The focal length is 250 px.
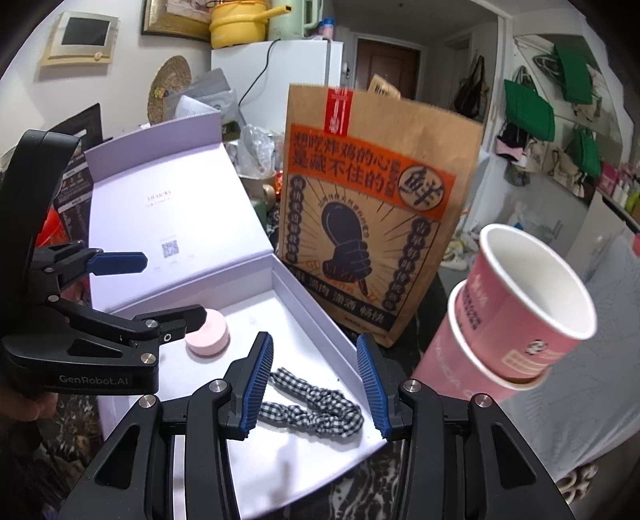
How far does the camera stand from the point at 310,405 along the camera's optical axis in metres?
0.196

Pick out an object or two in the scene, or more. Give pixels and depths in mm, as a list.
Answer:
- open lavender box [301,308]: 250 mm
- black-and-white checked scrunchie [312,404]: 188 mm
- round pink compact [209,335]: 227 mm
- tall brown paper bag [372,215]: 190 mm

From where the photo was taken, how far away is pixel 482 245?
9.9 centimetres

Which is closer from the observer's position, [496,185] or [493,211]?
[496,185]

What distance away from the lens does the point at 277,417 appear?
0.175 metres

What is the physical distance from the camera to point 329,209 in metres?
0.212

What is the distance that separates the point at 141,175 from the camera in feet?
0.883

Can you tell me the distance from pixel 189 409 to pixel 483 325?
5.00 inches

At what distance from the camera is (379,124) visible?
0.472 feet

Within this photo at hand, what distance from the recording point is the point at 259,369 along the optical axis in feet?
0.294

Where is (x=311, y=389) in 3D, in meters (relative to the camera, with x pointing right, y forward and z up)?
(-0.004, 0.195, -0.100)

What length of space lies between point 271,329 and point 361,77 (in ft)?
12.455

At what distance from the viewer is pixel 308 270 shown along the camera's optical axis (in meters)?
0.262

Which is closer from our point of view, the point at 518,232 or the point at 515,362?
the point at 515,362

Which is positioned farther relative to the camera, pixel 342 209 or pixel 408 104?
pixel 342 209

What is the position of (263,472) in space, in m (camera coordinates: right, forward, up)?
(-0.043, 0.151, -0.164)

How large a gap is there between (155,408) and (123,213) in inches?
11.42

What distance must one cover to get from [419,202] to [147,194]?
31.7 cm
